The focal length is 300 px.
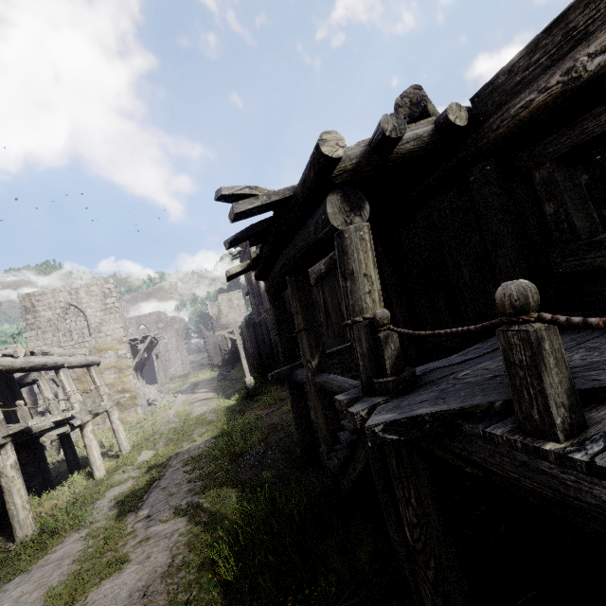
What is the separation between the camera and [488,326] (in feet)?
5.84

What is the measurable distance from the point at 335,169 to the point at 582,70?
7.75 ft

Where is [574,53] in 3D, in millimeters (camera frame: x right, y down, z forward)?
(2551, -2346, 2850)

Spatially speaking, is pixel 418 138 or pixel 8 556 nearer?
pixel 418 138

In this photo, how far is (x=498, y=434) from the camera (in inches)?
65.4

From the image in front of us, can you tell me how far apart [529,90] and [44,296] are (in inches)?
1148

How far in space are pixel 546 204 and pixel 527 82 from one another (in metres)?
1.34

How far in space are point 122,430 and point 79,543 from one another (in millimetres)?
9332

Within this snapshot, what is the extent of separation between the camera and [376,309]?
3215 mm

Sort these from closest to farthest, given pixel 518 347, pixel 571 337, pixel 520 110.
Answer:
pixel 518 347 < pixel 571 337 < pixel 520 110

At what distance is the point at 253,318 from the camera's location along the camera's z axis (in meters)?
28.2

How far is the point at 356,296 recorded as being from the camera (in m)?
3.22

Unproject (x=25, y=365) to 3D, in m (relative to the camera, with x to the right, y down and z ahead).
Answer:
(-9.34, 2.12, 10.18)

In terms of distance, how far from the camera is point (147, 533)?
5840 mm

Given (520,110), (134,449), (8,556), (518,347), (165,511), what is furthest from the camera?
(134,449)

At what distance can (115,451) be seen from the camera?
16.5 meters

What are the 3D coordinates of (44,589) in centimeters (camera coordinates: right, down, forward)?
(-424, 469, 496)

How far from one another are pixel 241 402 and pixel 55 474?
31.7 ft

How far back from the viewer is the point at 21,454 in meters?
11.3

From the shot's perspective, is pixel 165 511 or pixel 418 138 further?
pixel 165 511

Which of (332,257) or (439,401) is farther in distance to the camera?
(332,257)

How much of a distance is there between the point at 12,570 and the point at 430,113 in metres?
10.8

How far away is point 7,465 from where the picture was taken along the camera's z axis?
8.01 m
